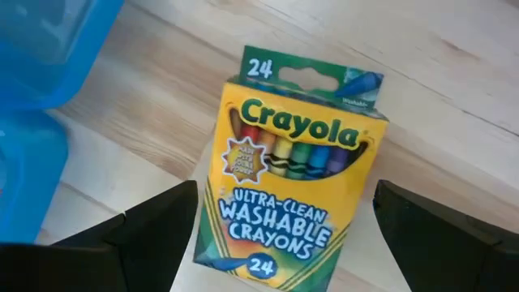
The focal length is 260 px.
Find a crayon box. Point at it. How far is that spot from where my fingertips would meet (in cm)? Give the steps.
Where the fingertips would meet: pixel (287, 191), depth: about 10.9 cm
Crayon box: pixel (287, 186), depth: about 11.9 cm
Forward = object depth - fingertip depth = 11.9 - 10.9 = 1.0 cm
Right of the fingertips: about 0.1 cm
Down from the fingertips: about 0.0 cm
Distance = sqrt(forward^2 + right^2 + down^2) = sqrt(1.0^2 + 0.1^2 + 0.0^2) = 1.0 cm
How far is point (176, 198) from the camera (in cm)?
8.4
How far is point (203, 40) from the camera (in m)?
0.147
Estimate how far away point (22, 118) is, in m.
0.135
